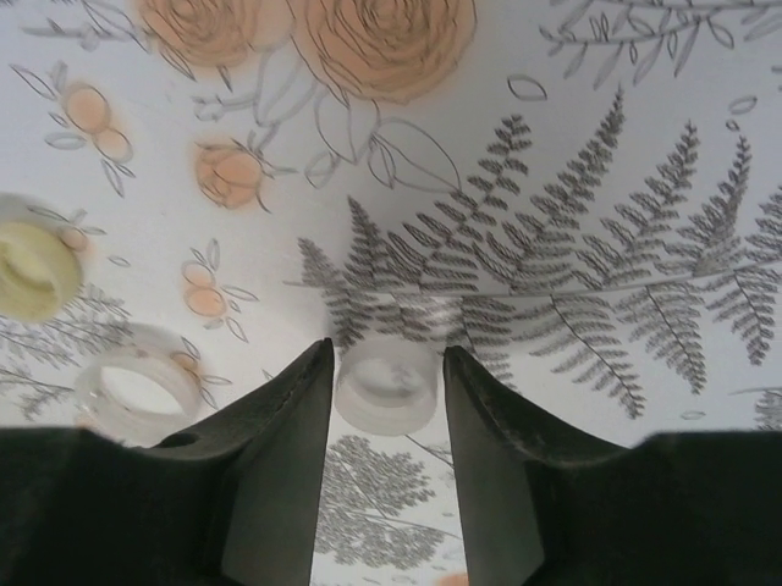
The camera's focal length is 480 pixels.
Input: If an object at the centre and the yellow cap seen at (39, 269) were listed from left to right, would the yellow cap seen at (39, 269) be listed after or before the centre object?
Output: Before
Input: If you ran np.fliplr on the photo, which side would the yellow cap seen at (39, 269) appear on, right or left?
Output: Right
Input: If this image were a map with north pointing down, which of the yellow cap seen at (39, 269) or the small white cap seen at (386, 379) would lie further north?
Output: The small white cap
